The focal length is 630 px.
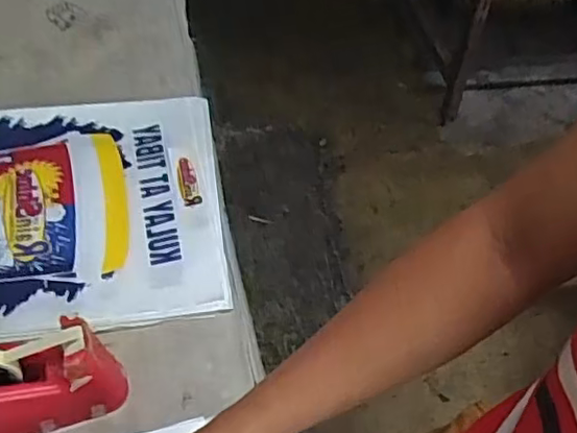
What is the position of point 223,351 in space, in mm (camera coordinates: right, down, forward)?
(-67, 146, 668)

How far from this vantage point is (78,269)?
0.731m

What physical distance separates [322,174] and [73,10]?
1053 mm

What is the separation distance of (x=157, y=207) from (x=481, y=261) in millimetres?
471

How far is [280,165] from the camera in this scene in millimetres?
2088

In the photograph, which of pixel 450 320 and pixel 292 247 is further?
pixel 292 247

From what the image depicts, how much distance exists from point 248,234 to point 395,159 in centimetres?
58.6

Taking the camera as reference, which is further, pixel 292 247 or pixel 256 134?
pixel 256 134

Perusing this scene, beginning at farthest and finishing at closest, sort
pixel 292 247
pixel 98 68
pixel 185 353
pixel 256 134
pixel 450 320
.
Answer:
pixel 256 134, pixel 292 247, pixel 98 68, pixel 185 353, pixel 450 320

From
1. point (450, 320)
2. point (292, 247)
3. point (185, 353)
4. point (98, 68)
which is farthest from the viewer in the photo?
point (292, 247)

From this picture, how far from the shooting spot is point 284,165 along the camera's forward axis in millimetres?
2084

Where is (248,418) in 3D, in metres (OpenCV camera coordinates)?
(-0.028, 0.148, 0.447)

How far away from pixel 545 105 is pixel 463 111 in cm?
28.5

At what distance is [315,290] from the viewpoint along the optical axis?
1.686 metres

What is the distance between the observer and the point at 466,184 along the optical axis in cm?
194.0

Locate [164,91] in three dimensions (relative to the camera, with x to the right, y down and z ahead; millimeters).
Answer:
(-185, -186, 1021)

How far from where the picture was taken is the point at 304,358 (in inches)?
17.77

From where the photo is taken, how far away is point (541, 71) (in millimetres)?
2136

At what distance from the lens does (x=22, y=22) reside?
1051mm

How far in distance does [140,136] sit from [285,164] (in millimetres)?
1234

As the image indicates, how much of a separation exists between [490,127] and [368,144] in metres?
0.390

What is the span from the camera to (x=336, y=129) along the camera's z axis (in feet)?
6.722

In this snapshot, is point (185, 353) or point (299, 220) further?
point (299, 220)
